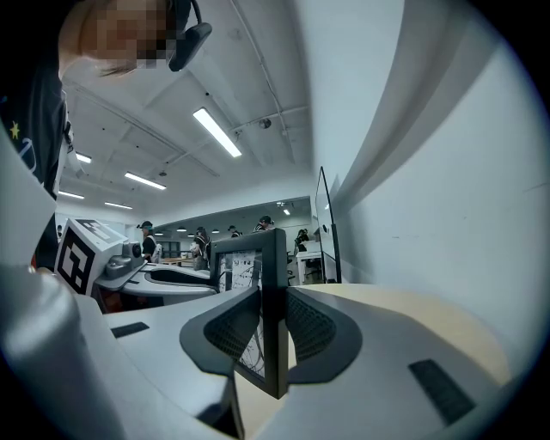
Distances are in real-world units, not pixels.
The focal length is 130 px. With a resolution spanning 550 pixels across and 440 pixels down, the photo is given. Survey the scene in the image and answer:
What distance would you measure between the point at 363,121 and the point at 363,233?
96.7cm

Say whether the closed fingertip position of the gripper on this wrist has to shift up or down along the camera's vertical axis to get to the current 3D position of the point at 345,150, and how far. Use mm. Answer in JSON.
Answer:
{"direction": "up", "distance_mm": 568}

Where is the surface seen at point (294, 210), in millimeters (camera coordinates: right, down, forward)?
(854, -432, 5186)

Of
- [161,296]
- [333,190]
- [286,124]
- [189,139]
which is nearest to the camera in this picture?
[161,296]

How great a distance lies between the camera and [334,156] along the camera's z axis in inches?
43.15

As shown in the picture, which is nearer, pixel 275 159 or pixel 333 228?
pixel 333 228

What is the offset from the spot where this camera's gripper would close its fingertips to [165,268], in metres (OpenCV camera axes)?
(-0.148, 0.016, 0.041)

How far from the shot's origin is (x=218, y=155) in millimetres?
3181

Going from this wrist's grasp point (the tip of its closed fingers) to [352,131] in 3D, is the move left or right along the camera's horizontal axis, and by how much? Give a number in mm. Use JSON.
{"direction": "right", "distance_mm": 479}

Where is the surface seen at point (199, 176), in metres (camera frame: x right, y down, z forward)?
(-2.620, -1.578, 4.117)

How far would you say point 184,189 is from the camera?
14.358ft

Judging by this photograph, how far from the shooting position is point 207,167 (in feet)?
11.633

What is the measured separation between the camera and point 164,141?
214.0 cm

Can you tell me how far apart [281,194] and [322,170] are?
235.7 cm

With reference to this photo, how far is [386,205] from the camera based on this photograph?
65.9cm

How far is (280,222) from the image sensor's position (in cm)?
522.0

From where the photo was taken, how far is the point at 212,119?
1520 millimetres

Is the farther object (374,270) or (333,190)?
(333,190)

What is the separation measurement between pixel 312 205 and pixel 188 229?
5.353 m

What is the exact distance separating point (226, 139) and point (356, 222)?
7.768 ft

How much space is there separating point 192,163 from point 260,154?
214.3 centimetres

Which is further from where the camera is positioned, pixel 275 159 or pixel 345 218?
pixel 275 159

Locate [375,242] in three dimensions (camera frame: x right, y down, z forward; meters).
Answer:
(0.796, 0.171, 0.841)

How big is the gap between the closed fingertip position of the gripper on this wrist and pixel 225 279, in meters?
0.054

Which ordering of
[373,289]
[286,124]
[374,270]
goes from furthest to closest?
[286,124]
[374,270]
[373,289]

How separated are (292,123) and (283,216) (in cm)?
355.5

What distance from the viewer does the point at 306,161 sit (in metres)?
3.433
